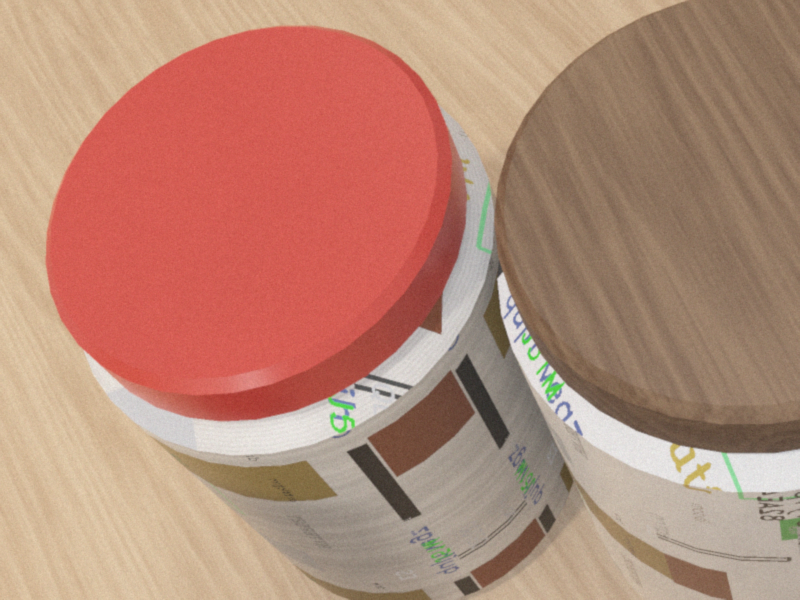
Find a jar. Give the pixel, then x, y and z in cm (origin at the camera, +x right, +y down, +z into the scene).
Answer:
(311, 310), at (-1.4, 0.2, 22.0)

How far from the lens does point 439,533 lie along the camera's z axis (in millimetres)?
278

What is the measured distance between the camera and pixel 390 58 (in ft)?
0.791

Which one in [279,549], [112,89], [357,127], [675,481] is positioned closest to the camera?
[675,481]

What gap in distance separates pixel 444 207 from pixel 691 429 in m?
0.057

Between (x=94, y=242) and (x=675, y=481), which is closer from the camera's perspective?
(x=675, y=481)

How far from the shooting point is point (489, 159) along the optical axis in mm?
375

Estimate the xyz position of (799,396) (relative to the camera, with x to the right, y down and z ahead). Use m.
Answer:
(0.055, 0.013, 0.188)

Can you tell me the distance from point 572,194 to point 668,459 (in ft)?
0.144

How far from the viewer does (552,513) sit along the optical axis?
0.310m

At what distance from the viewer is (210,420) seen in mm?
234

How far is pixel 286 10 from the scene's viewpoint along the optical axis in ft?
1.390

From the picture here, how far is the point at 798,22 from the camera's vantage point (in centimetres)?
21.7

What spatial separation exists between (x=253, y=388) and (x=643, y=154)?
0.073 metres

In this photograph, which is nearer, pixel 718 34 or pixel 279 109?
pixel 718 34

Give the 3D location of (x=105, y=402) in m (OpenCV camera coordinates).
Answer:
(-0.081, 0.028, 0.372)

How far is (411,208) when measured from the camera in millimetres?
224

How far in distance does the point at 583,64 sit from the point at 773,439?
7.1 cm
